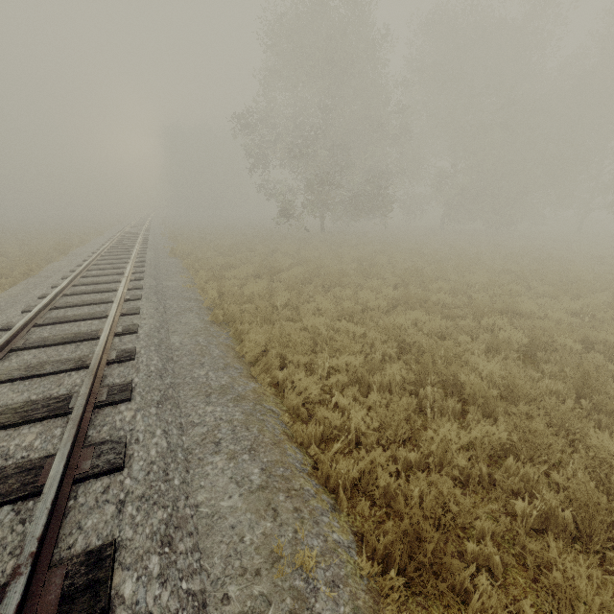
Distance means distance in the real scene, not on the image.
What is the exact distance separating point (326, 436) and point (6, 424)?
3.83 m

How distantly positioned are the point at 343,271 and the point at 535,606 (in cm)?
1056

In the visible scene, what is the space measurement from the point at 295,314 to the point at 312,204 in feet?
58.3

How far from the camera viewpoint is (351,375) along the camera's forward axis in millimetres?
5523

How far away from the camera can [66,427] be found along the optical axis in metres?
3.24

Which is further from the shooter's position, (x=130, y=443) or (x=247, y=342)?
(x=247, y=342)

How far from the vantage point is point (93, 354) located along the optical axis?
5129 millimetres

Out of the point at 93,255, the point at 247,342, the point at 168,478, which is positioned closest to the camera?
the point at 168,478

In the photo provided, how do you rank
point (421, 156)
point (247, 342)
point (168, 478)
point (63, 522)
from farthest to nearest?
point (421, 156) → point (247, 342) → point (168, 478) → point (63, 522)

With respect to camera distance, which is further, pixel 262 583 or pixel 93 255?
pixel 93 255

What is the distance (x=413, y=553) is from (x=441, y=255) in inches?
673

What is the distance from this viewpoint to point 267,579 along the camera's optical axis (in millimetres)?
2262

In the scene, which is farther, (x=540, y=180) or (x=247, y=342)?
(x=540, y=180)

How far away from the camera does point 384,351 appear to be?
21.0 feet

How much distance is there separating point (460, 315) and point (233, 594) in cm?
830

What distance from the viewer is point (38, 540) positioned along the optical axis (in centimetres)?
215

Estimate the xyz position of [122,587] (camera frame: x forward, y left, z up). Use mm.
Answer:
(2078, 1250, -1900)

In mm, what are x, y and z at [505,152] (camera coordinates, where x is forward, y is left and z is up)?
(26281, -16960, 13264)

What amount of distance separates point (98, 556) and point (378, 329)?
572 cm

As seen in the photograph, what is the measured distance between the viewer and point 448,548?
7.77 ft

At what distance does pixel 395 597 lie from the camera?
238cm
